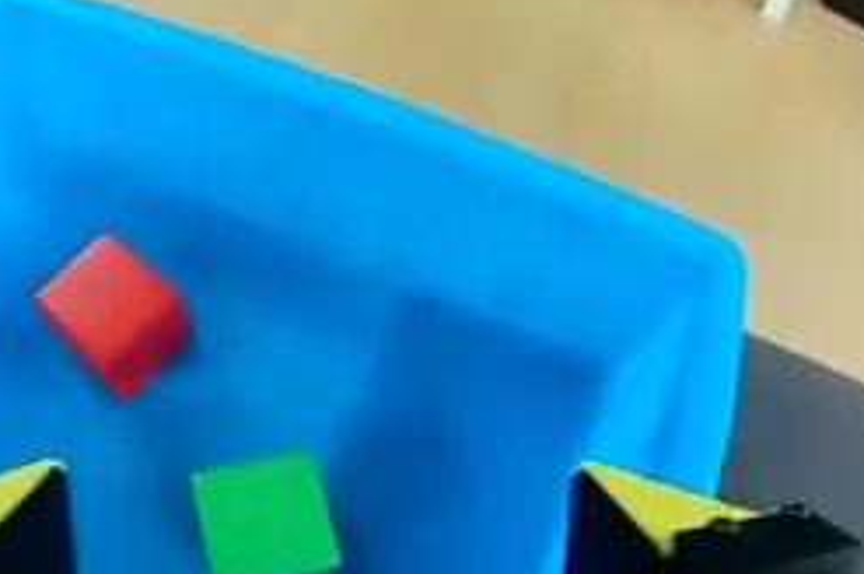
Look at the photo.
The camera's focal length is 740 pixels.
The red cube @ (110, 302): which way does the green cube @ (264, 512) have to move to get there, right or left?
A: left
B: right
A: left
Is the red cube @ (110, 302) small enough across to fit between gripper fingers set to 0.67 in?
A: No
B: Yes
A: No
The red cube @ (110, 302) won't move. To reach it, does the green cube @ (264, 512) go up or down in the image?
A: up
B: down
A: up
